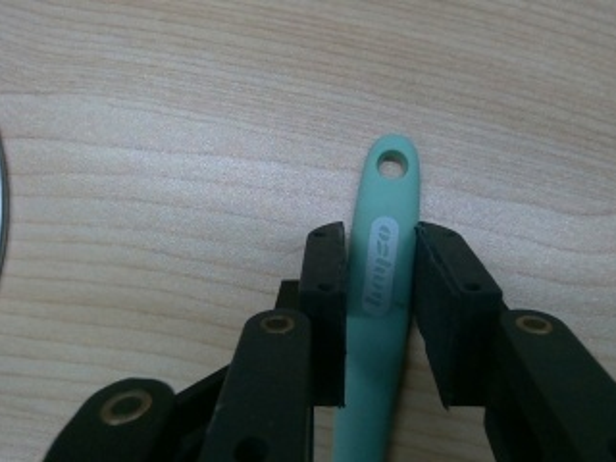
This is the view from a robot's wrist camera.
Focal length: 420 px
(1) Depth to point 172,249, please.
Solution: The camera sees point 172,249 at a depth of 12.0 cm.
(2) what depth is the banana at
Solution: There isn't a banana in this view.
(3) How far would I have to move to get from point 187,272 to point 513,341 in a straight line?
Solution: Straight-line distance, point 187,272 to point 513,341: 8.6 cm.
